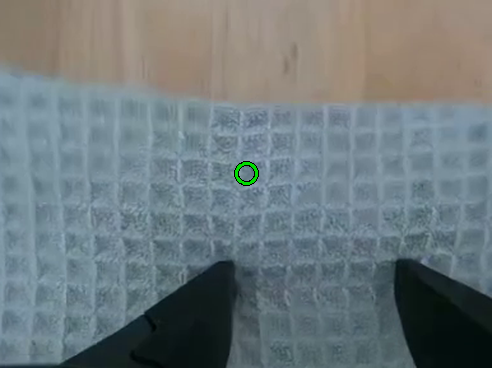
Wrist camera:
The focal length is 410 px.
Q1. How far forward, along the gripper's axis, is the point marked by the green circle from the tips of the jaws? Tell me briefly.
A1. Roughly 7 mm.

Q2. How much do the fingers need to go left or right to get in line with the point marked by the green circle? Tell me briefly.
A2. Roughly 17 mm to the left for the point marked by the green circle.

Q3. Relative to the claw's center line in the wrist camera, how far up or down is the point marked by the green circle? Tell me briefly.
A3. 25 mm up in the wrist view.

